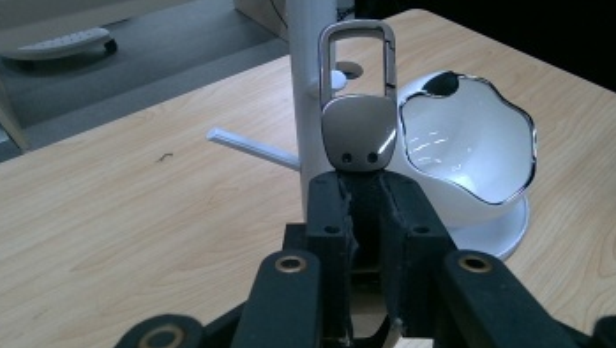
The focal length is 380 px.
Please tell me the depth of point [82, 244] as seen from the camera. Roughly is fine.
Approx. 34 centimetres
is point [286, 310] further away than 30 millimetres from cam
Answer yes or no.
Yes
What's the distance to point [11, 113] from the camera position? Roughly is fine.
Approx. 140 centimetres
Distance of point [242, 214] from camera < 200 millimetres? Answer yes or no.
No
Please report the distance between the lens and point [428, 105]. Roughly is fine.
Approx. 34 centimetres
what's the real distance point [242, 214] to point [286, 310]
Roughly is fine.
Approx. 31 centimetres
